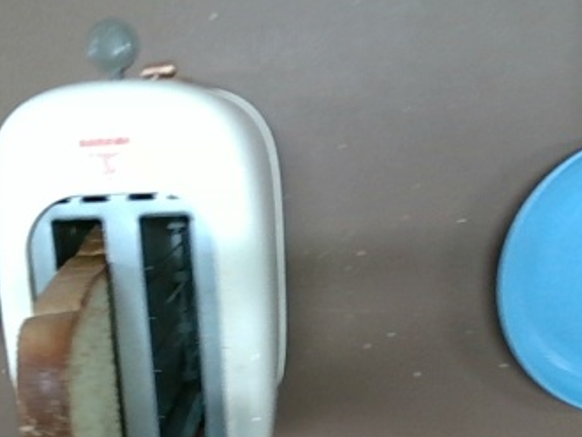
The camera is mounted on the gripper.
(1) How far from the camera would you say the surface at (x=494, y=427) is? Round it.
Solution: 50cm.
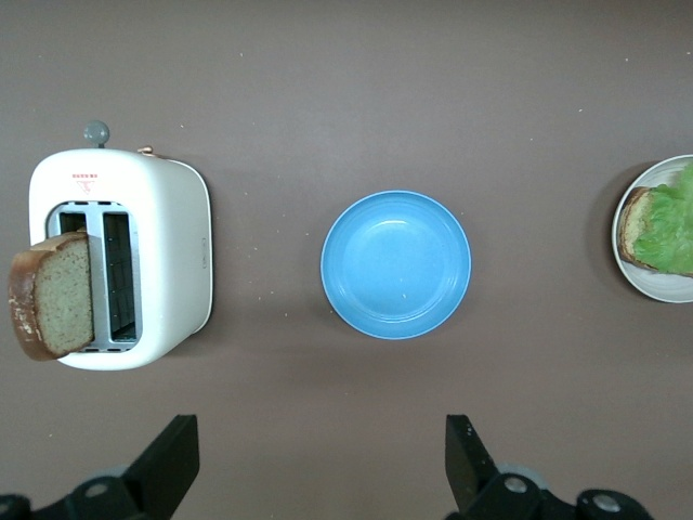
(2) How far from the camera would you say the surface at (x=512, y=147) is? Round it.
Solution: 56cm.
